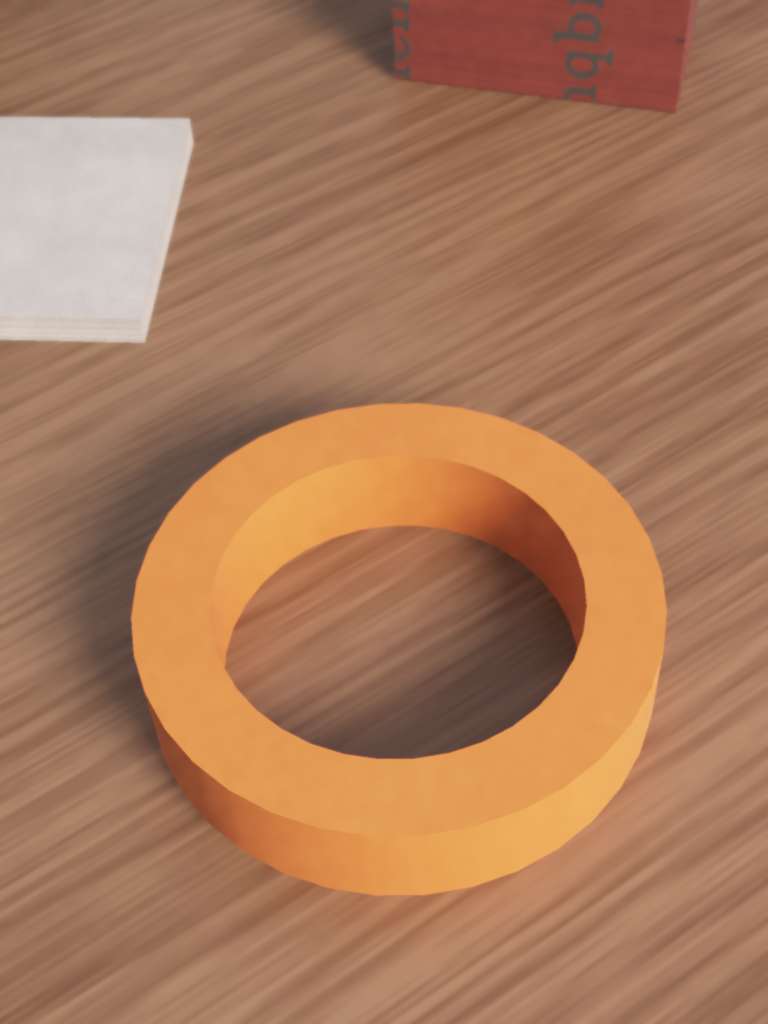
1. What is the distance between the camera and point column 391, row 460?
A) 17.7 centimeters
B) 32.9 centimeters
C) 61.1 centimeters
B) 32.9 centimeters
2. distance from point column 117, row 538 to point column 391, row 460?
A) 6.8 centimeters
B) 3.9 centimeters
A) 6.8 centimeters
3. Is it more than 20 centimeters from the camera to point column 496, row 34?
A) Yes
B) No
A) Yes
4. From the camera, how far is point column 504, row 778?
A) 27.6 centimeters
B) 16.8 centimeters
A) 27.6 centimeters
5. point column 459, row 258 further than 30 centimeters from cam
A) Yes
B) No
A) Yes
